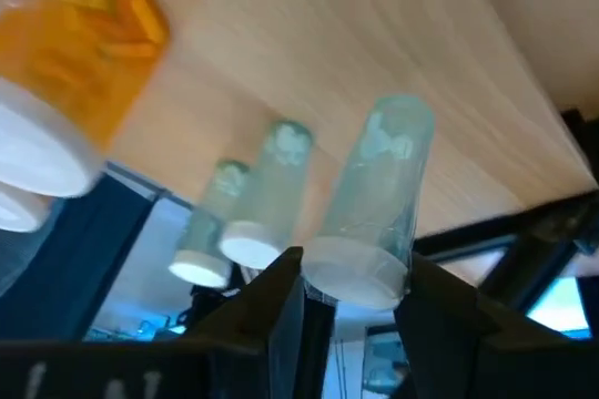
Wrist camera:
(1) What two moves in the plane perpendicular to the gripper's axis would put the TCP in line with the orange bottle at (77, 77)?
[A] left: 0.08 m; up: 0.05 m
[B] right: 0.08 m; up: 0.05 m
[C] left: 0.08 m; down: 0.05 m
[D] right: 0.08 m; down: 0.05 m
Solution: A
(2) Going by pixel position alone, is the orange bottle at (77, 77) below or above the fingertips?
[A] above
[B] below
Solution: A
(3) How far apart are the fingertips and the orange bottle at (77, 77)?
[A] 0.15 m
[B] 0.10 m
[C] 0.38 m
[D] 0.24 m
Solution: B
